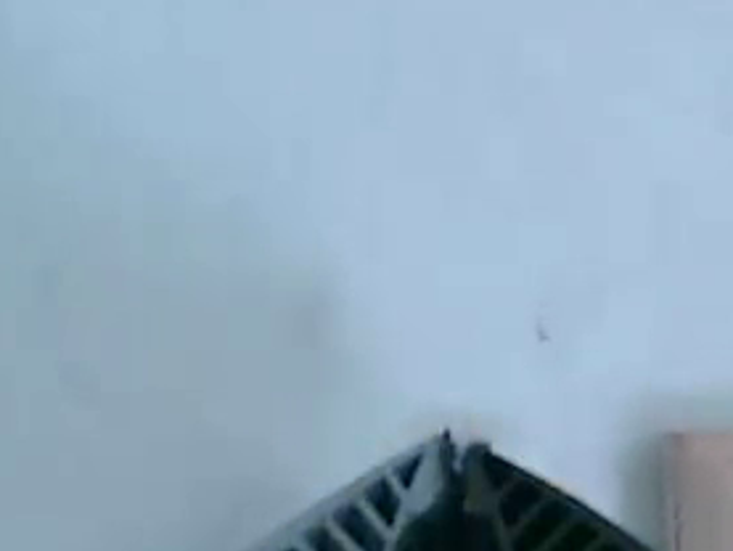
what is distance of the point at 170,409 to the camera
(in inches)

6.2 in.

how far is it the point at 141,107 to the point at 33,192
(in inches)

0.7 in.

Estimate the real-world distance between the point at 477,86 and the point at 170,409. (in inches)

2.3 in.

Depth estimate for the point at 519,401, please. (in inches)

6.1 in.

What's the depth of the point at 477,86 in this frame, in inches?

6.2 in.

The point at 141,107 — depth, in inches?

6.4 in.

Find the depth of the point at 440,340. (in inches)

6.1 in.

What's the length of the vector from the point at 440,340 to the point at 96,451, in inches?

1.8 in.

